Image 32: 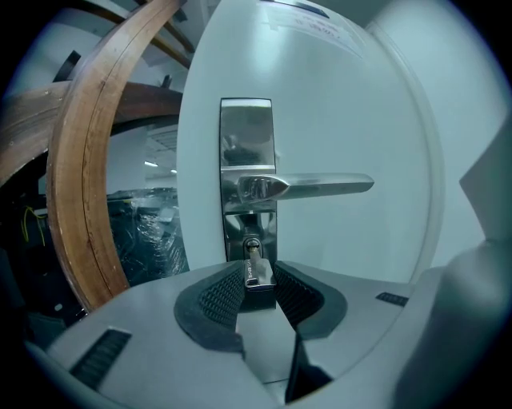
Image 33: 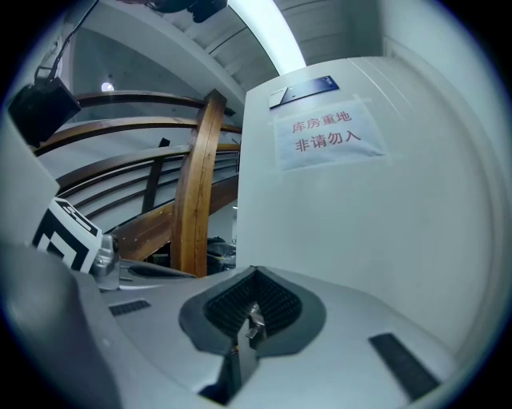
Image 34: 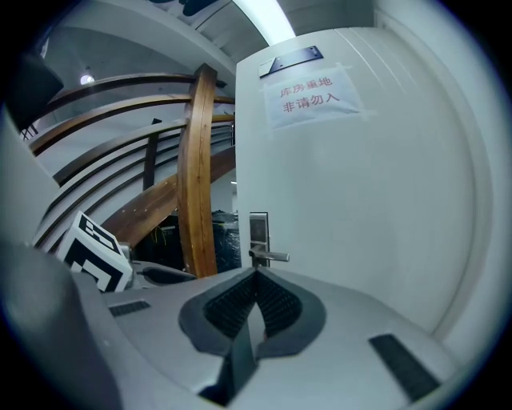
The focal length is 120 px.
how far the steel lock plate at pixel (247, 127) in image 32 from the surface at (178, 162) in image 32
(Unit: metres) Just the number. 0.094
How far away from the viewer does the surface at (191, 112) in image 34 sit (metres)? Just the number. 0.577
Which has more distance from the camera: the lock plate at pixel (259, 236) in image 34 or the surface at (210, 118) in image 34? surface at (210, 118) in image 34
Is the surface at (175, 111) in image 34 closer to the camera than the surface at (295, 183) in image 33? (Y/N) N
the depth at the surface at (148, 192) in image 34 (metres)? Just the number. 0.511
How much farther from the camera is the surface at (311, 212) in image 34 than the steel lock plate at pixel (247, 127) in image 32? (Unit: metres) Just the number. 0.196
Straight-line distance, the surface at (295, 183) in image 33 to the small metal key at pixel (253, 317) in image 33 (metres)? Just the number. 0.374
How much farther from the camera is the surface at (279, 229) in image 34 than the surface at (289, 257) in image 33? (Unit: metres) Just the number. 0.087
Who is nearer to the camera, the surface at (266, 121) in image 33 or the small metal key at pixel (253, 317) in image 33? small metal key at pixel (253, 317) in image 33
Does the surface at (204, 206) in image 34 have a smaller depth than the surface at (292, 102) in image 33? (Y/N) N
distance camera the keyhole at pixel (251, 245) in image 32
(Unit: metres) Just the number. 0.141
